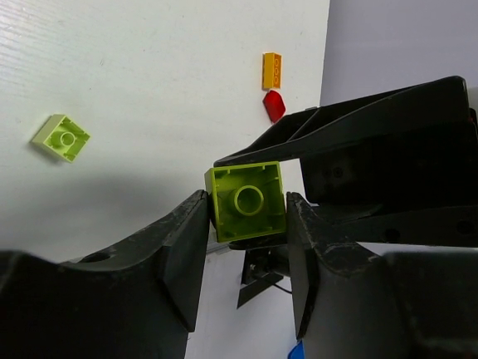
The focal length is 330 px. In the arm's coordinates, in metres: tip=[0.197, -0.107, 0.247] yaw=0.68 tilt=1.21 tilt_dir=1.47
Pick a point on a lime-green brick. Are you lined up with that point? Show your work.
Lime-green brick: at (246, 196)
Spot straight below the gripper: (247, 199)
Error right in the picture ≈ -0.002 m
Error up in the picture ≈ 0.002 m
Picture right, in the arm's axes = (cos(yaw), sin(yaw)) = (cos(0.68), sin(0.68)) = (0.778, 0.629)
Picture up, in the arm's axes = (-sin(yaw), cos(yaw)) = (-0.629, 0.778)
Move = error right × picture right + error up × picture up = -0.002 × (0.778, 0.629) + 0.002 × (-0.629, 0.778) = (-0.003, 0.000) m
Goal = tip + move = (0.197, -0.107) + (-0.003, 0.000) = (0.194, -0.107) m
Length of the move = √((-0.003)² + 0.000²) = 0.003 m
Lined up (within 0.02 m)? 0.003 < 0.02, so yes
